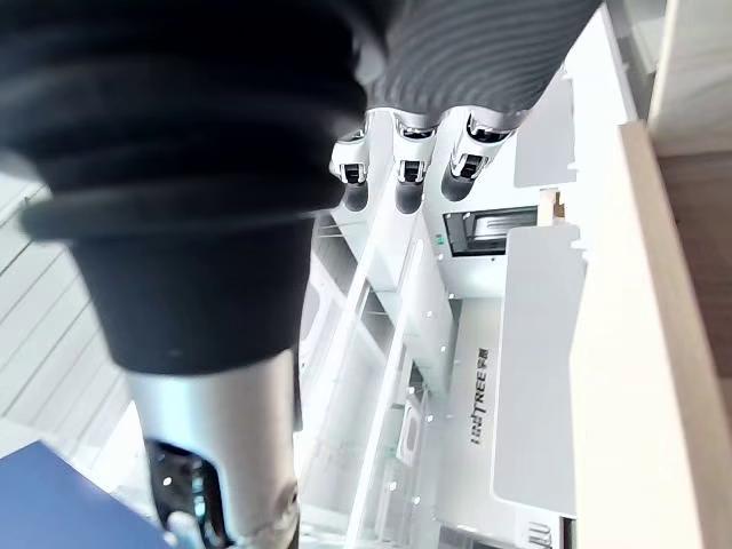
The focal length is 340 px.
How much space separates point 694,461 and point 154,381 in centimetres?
20.2

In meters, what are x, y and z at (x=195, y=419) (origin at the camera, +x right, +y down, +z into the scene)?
(-0.030, 0.025, 0.065)

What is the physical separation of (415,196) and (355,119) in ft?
0.398

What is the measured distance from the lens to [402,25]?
0.243ft

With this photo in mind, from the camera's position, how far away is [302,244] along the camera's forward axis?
7.3 cm

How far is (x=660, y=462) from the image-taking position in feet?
0.525

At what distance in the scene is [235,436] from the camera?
6.8 cm

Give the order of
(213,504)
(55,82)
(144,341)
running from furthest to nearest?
(213,504)
(144,341)
(55,82)

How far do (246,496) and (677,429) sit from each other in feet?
0.607

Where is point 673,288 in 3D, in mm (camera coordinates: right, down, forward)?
(169, 0, 179)

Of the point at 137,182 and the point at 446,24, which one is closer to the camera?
the point at 137,182

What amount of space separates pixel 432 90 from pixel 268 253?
0.072 metres

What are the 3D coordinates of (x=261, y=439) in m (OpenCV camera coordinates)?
(-0.019, 0.030, 0.069)

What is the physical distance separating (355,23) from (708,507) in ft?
0.672

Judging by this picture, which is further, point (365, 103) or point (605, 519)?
point (605, 519)

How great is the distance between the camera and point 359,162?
172 mm

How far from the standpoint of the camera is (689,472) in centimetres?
13.9

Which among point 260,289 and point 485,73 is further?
point 485,73

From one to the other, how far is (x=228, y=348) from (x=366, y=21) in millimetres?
67

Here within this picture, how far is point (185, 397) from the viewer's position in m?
0.062

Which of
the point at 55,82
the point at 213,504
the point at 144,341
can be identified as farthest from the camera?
the point at 213,504

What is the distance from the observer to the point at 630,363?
20.2 cm

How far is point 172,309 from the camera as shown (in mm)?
58
